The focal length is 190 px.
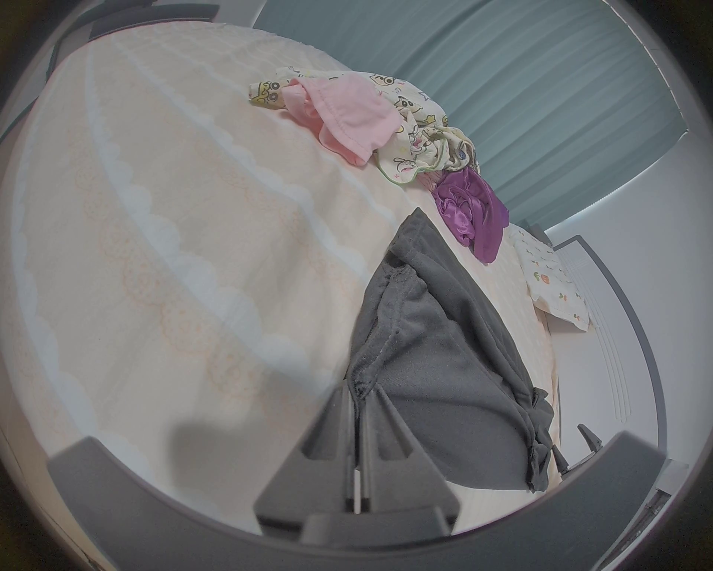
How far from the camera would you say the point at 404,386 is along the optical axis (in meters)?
0.10

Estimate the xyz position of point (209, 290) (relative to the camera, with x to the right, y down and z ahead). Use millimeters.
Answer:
(-65, 2, 73)

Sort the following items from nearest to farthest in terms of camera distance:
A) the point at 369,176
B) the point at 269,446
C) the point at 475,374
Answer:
the point at 269,446 → the point at 475,374 → the point at 369,176

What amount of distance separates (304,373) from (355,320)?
0.04 m

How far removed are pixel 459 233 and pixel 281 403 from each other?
312mm

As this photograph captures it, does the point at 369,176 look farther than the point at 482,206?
No

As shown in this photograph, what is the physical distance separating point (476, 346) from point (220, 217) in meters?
0.23

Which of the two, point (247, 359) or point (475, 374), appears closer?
point (247, 359)

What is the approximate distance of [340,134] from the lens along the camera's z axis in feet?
0.54

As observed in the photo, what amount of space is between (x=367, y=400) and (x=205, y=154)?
17.4 cm

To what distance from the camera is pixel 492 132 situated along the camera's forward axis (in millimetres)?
920

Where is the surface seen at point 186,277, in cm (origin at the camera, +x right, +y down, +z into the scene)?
(-7.5, -0.3, 6.8)

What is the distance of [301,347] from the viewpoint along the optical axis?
88 millimetres

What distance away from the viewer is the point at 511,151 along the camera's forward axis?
937mm

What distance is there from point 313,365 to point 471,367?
140 millimetres

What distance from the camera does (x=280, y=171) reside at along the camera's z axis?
0.13 metres

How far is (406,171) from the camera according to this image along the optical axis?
231 millimetres

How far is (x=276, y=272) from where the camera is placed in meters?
0.10

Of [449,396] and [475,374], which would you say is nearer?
[449,396]

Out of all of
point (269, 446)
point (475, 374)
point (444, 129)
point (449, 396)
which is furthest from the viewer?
point (444, 129)

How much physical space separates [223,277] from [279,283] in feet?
0.09

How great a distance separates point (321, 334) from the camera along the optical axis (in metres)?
0.10

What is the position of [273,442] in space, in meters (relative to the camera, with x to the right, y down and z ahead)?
(-0.034, 0.064, 0.062)
